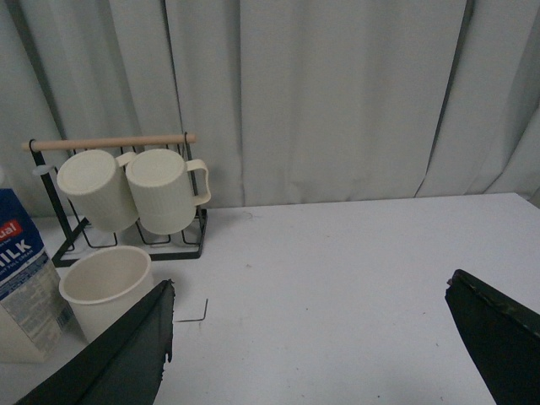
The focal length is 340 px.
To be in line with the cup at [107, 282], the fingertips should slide 21 centimetres left.
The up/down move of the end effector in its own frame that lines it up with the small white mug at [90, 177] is 11 centimetres down.
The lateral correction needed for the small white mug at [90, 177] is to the left.
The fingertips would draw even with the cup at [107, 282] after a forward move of 24 centimetres.
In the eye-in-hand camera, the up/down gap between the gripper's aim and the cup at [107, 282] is 22 centimetres down.
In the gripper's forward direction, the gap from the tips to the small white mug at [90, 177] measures 31 centimetres.
